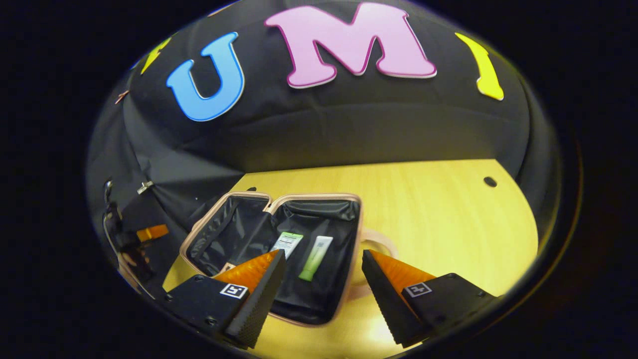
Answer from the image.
Do you think the point at (321, 209) or the point at (291, 128) is closer to the camera?
[A] the point at (321, 209)
[B] the point at (291, 128)
[A] the point at (321, 209)
Does the point at (203, 140) lie beyond 0.3 m of the camera?
[A] Yes
[B] No
[A] Yes
Is the point at (267, 112) or is the point at (237, 194) the farther one from the camera?
[A] the point at (237, 194)
[B] the point at (267, 112)
[A] the point at (237, 194)
What's the camera depth reading for the point at (448, 173)?
[A] 0.393 m
[B] 0.085 m
[C] 0.142 m
[D] 0.236 m
[A] 0.393 m
How far away from the viewer does the point at (267, 207) sit?
[A] 0.693 m
[B] 2.316 m
[C] 0.379 m
[D] 1.266 m
[C] 0.379 m
